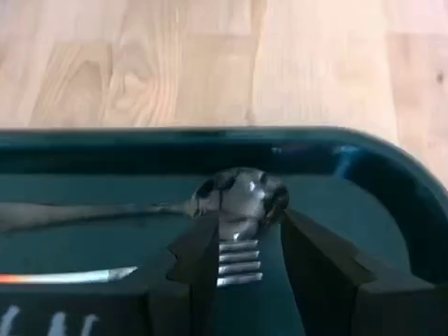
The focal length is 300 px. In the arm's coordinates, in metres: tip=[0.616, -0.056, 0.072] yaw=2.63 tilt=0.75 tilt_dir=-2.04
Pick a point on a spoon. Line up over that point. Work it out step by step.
Spoon: pixel (244, 192)
Spot straight below the gripper: (244, 240)
Gap right in the image ≈ 0.000 m
Gap up in the image ≈ 0.023 m
Image right, in the arm's axes = (cos(yaw), sin(yaw)) = (cos(2.63), sin(2.63)) = (-0.872, 0.490)
Image up, in the arm's axes = (-sin(yaw), cos(yaw)) = (-0.490, -0.872)
Move = gap right * image right + gap up * image up = 0.000 * (-0.872, 0.490) + 0.023 * (-0.490, -0.872) = (-0.011, -0.020) m
Target = tip + move = (0.616, -0.056) + (-0.011, -0.020) = (0.605, -0.076) m
Length of the move = sqrt((-0.011)^2 + (-0.020)^2) = 0.023 m
Lined up to begin with (within 0.02 m)? 0.023 >= 0.02, so no
